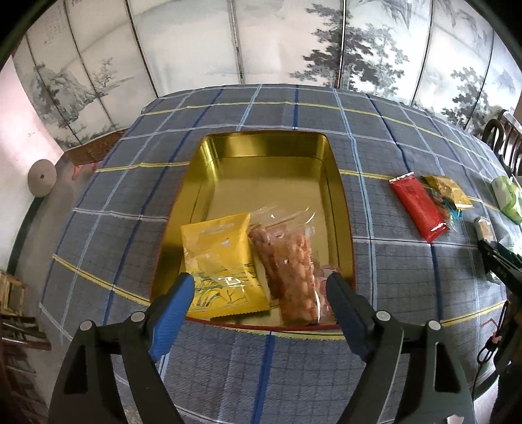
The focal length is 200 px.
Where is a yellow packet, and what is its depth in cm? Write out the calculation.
Location: (216, 248)
Opposite edges: (187, 271), (253, 262)
Apparent span = √((253 - 187)² + (271 - 262)²) = 67 px
Physical span ≈ 5.8 cm
Distance from the camera = focal length × physical span / apparent span = 200 × 5.8 / 67 = 17.3 cm
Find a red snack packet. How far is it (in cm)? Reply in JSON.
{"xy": [419, 205], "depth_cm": 21.9}
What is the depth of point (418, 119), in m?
0.37
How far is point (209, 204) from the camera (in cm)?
26.1
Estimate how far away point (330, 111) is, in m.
0.37
